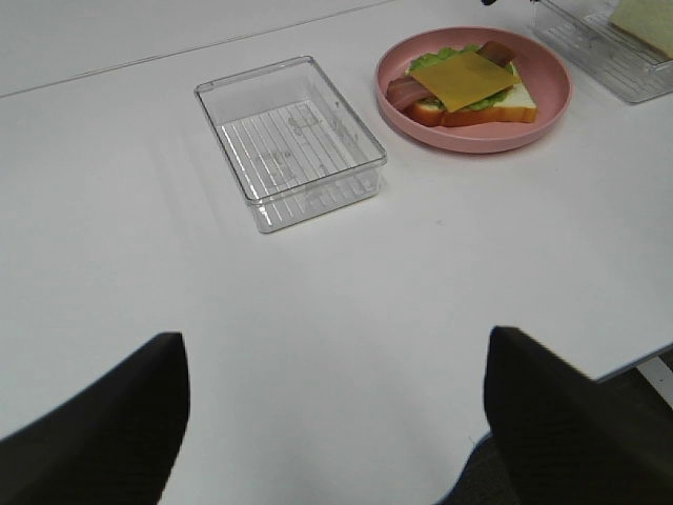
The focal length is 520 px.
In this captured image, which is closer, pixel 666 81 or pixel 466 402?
pixel 466 402

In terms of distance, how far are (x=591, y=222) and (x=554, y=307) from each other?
0.104 meters

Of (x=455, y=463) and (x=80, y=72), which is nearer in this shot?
(x=455, y=463)

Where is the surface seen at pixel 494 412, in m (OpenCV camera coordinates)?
(0.035, 0.040, 0.115)

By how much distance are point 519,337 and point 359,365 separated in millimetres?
288

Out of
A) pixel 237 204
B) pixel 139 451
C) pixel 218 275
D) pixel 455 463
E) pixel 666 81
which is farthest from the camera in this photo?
pixel 666 81

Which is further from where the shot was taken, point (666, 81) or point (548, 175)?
point (666, 81)

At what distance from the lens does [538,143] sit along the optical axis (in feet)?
1.774

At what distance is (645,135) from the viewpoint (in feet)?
1.785

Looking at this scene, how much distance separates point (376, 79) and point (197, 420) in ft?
1.305

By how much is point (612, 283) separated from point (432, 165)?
194 millimetres

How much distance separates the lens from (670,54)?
0.616 meters

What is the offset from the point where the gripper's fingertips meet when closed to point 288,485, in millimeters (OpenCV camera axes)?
(-29, 132, 214)

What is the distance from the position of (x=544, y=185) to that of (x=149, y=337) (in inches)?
14.95

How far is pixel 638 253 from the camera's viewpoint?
44.5 centimetres

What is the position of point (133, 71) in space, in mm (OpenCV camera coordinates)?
(-252, -199, 655)

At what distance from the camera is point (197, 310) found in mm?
423

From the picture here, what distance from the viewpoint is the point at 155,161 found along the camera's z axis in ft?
1.781

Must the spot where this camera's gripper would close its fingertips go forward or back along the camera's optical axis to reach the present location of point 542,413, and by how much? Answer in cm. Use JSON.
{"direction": "back", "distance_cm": 2.7}

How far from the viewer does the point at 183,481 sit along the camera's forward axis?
0.339 m

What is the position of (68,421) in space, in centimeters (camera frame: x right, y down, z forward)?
(-4.1, 2.9, 8.0)

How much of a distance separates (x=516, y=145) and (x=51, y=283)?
44.9 cm

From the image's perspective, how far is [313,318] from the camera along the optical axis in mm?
414

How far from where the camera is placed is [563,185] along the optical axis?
0.500 m

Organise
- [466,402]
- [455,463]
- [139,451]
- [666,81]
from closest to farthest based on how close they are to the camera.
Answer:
1. [139,451]
2. [455,463]
3. [466,402]
4. [666,81]

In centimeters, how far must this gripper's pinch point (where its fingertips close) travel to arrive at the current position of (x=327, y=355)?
28.0

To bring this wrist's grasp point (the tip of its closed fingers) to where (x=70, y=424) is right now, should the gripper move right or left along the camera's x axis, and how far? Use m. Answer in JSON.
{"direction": "left", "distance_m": 0.040}
